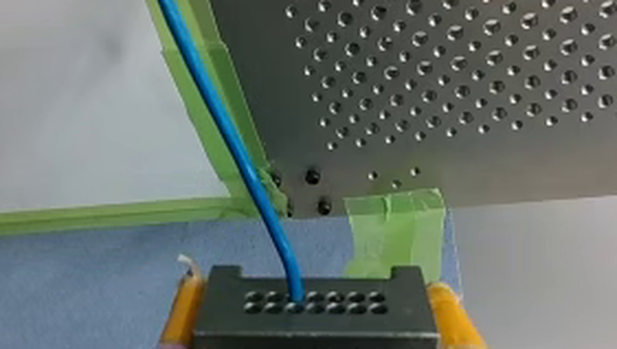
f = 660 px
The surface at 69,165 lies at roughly 52 centimetres from the camera.
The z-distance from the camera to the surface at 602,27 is 37 centimetres.
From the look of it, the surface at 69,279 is 66 centimetres from the camera.
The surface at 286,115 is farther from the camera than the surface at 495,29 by 6 centimetres.
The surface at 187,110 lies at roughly 45 centimetres from the camera.
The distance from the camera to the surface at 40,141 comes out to 51 centimetres.
